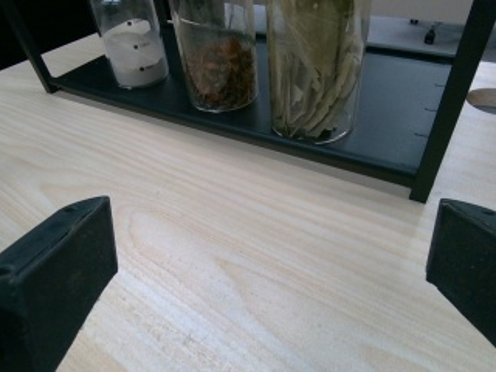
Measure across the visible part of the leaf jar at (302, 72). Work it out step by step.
Real size ≈ 6.0 cm
Edge pixels: (268, 72), (360, 72)
Apparent size = 360 - 268 = 92 px
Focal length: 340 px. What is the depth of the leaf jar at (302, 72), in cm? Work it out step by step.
Depth = focal length * real size / apparent size = 340 * 6.0 / 92 = 22.2 cm
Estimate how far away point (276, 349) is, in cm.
15.1
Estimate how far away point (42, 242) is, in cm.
6.2
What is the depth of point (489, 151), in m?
0.238
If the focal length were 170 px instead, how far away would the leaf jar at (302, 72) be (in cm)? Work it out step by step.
Depth = focal length * real size / apparent size = 170 * 6.0 / 92 = 11.1 cm
